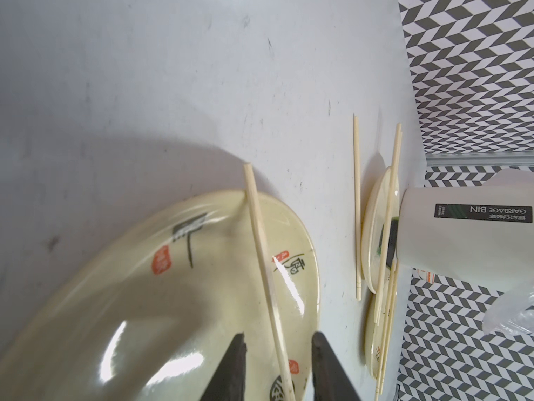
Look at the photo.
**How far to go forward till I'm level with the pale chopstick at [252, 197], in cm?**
About 3.5 cm.

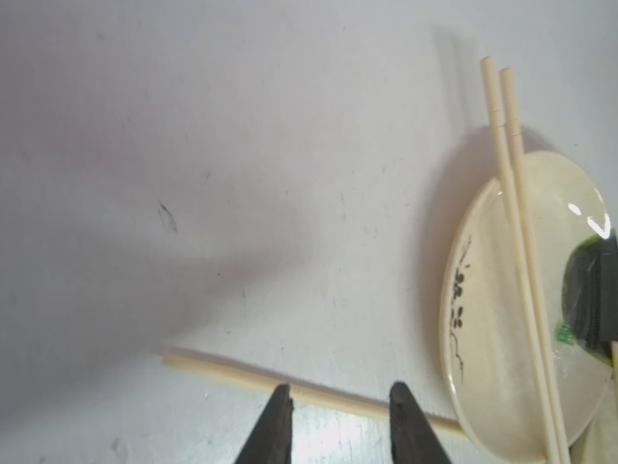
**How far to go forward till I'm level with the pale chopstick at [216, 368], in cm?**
About 2.1 cm.

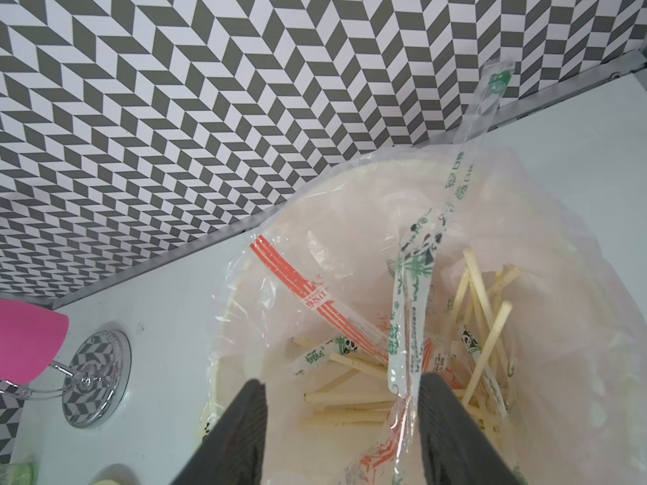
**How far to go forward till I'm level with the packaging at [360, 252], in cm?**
About 12.4 cm.

